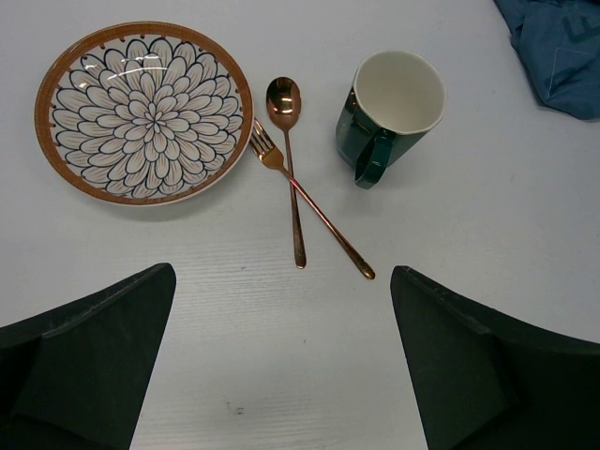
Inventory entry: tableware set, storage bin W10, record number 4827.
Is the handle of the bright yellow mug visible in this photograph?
Yes, but the mug is dark green.
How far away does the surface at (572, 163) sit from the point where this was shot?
The camera is separated from the surface at (572, 163) by 44.0 cm.
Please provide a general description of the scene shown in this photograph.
The photograph shows a pale surface viewed from above, on which a patterned plate, a dark green mug, and a copper-coloured spoon and fork have been placed. The fork and spoon cross one another between the plate and the mug. A piece of blue fabric is partly visible in the upper right corner, and two dark gripper fingers appear along the lower edge.
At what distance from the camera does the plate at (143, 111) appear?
The range from the camera to the plate at (143, 111) is 38.9 cm.
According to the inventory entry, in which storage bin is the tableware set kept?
The tableware set is kept in storage bin W10.
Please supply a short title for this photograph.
Tableware on a Pale Surface
